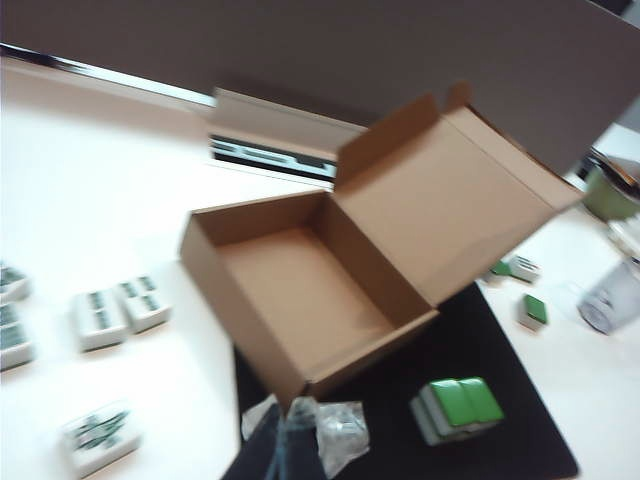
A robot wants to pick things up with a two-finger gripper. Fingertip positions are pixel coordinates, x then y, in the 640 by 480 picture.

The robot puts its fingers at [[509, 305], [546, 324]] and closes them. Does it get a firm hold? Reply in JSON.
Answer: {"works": true}

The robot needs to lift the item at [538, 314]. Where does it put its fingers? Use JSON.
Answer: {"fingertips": [[506, 292], [549, 321]]}

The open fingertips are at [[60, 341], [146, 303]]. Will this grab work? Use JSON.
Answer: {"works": false, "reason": "finger_hits_object"}

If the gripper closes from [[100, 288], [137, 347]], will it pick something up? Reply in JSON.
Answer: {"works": true}

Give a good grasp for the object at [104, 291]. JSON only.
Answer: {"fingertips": [[90, 281], [149, 352]]}

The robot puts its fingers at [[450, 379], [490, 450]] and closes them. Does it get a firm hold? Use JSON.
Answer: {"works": true}

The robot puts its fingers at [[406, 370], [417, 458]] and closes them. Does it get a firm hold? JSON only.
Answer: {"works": false, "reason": "slips"}

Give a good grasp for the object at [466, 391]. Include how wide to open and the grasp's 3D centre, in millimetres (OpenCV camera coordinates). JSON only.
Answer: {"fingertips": [[431, 377], [469, 457]], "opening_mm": 80, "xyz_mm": [117, 168, 439]}

